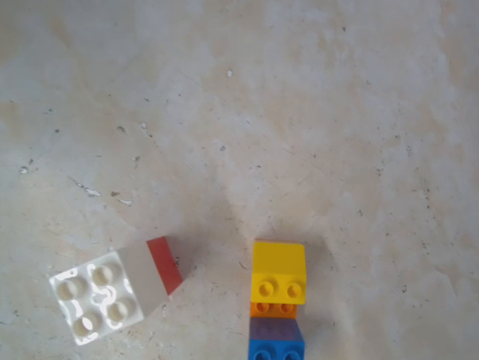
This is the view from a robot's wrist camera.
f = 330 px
The straight-line distance between the yellow brick at (279, 265) and the blue brick at (276, 339) is 3.8 cm.
The physical width of the yellow brick at (279, 265) comes out to 3.0 cm.
The distance between the lens and the yellow brick at (279, 265) is 19.1 cm.
